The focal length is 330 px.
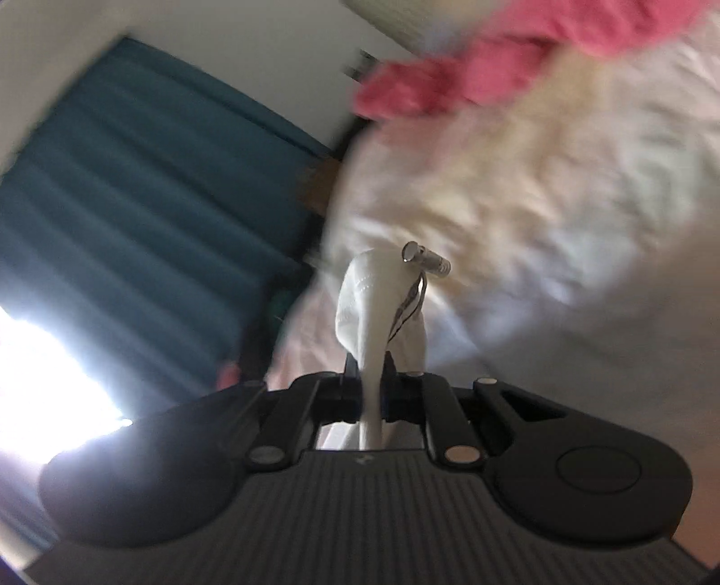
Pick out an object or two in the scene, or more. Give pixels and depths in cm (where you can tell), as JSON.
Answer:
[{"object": "white garment", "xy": [360, 297]}, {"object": "pale bedsheet", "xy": [563, 203], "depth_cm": 24.5}, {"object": "pink cloth", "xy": [495, 59], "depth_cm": 38.2}]

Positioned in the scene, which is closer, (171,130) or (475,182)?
(475,182)

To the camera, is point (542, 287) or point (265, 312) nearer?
point (542, 287)

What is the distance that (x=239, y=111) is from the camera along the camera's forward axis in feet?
4.591

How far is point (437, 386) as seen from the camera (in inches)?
3.44

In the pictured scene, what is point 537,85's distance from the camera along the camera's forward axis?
0.342 meters

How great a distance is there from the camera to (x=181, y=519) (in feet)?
0.117

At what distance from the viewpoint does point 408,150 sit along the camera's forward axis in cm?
54.8

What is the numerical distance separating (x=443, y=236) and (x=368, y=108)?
0.401 m

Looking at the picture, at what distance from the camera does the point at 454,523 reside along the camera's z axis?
0.131 feet

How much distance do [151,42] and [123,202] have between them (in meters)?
0.933

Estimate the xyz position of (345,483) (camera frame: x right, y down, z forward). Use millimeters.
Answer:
(-4, 35, 50)

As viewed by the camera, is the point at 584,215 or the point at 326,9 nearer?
the point at 584,215

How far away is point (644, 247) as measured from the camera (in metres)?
0.159

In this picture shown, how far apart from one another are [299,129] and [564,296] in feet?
5.259

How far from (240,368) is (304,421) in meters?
1.254

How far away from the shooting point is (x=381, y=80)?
1.966ft

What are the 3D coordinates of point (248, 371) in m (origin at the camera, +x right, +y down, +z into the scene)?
(-0.431, 0.324, 1.145)
